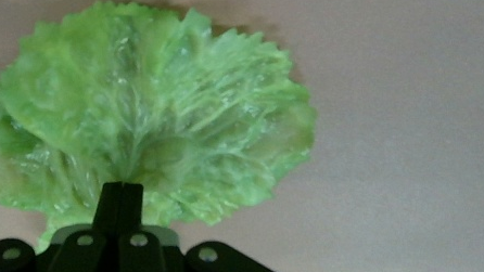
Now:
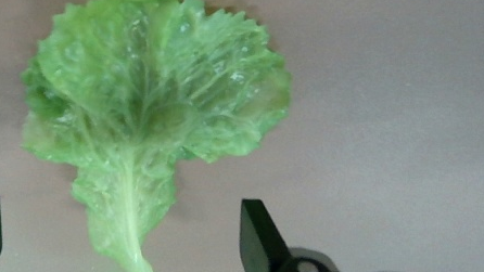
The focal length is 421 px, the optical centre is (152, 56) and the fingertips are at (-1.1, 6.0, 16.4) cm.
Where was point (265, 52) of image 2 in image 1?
[286, 83]
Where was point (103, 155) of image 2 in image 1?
[83, 201]
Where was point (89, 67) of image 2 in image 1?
[66, 101]
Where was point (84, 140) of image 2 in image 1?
[59, 181]
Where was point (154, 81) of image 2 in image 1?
[147, 111]
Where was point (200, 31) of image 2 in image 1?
[205, 56]
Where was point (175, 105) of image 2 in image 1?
[172, 139]
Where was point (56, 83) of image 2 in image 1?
[25, 123]
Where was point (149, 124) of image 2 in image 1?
[140, 161]
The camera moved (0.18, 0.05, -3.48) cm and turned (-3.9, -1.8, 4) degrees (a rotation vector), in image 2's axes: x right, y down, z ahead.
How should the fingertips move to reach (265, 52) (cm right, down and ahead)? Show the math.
Match in image 1: (286, 83)
Lens distortion: small
With the camera's turn undone = (286, 83) rotated by (3.9, 1.8, -4) degrees = (301, 45)
Parallax in x = 301 - 265 = 36 px
Pixels from centre = 301 - 152 = 149 px
Depth = (focal length × move right - pixels from centre × move ahead) / parallax = (421 × 0.18 - 149 × (-3.48)) / 36 = (75.78 - (-518.52)) / 36 = 594.3 / 36 = 16.5 cm
Right of the camera = (x - centre x) × depth / focal length = (265 - 152) × 16.5 / 421 = 4.4 cm
Down from the camera = (y - centre y) × depth / focal length = (52 - 56) × 16.5 / 421 = -0.2 cm
Offset = (right, down, depth) - fingertips = (4.4, -0.2, 16.5) - (-1.1, 6.0, 16.4) = (5.5, -6.2, 0.1) cm
Between the fingers? no
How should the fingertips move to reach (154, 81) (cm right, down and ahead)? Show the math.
Match in image 1: (147, 111)
Lens distortion: small
With the camera's turn undone = (147, 111) rotated by (3.9, 1.8, -4) degrees = (163, 82)
Parallax in x = 163 - 154 = 9 px, too small to triangulate
Depth ≈ 16.6 cm
Right of the camera = (x - centre x) × depth / focal length = (154 - 152) × 16.6 / 421 = 0.1 cm
Down from the camera = (y - centre y) × depth / focal length = (81 - 56) × 16.6 / 421 = 1.0 cm
Offset = (right, down, depth) - fingertips = (0.1, 1.0, 16.6) - (-1.1, 6.0, 16.4) = (1.2, -5.0, 0.2) cm
Between the fingers? no
